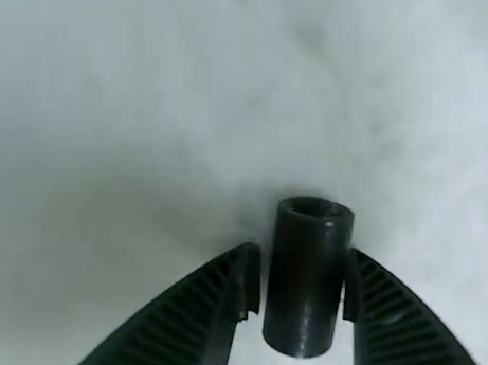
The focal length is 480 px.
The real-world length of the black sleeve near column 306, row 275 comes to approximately 4.1 cm.
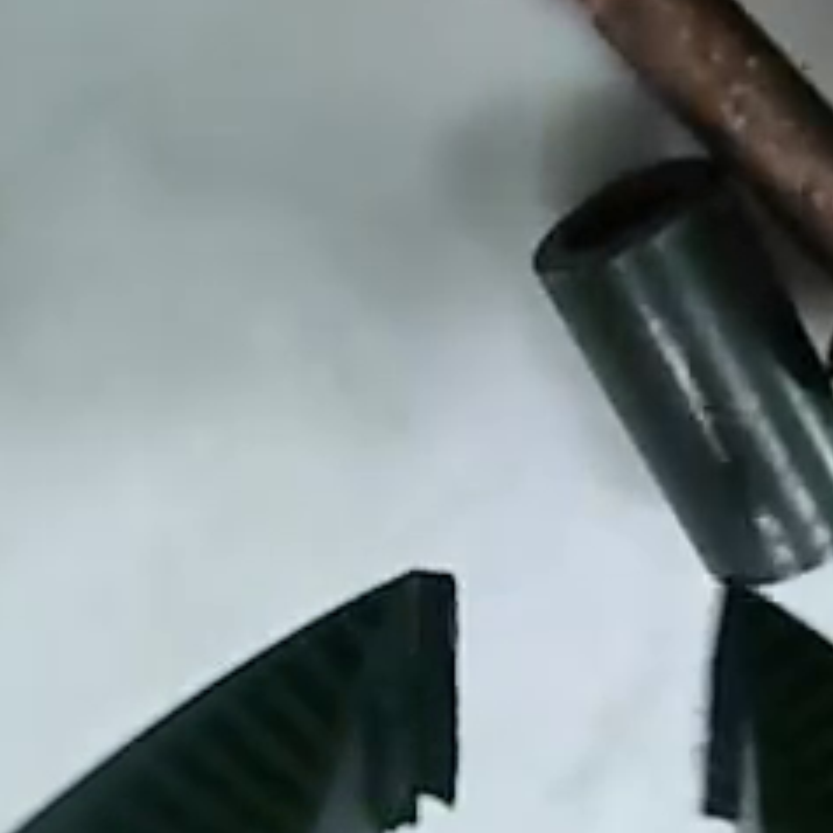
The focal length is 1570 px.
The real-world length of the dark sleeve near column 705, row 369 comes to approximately 3.8 cm.
